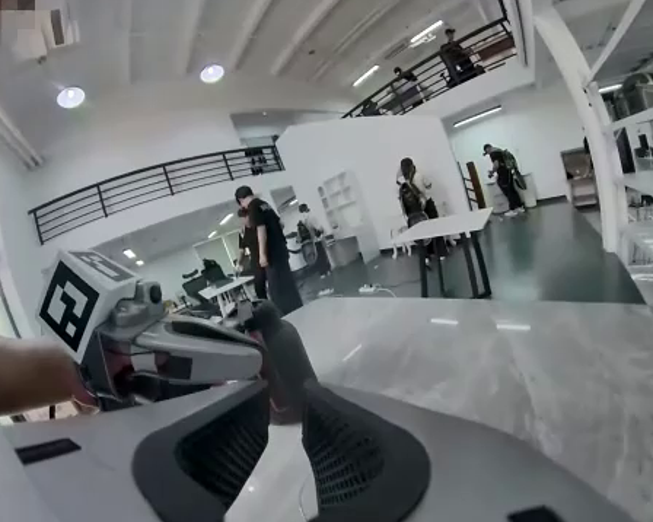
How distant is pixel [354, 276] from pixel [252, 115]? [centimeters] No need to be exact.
Approximately 553 centimeters

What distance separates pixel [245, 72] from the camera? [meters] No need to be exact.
Approximately 5.11 meters

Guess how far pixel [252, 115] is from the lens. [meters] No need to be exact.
Approximately 5.59 meters

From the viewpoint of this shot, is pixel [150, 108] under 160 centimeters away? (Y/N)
N

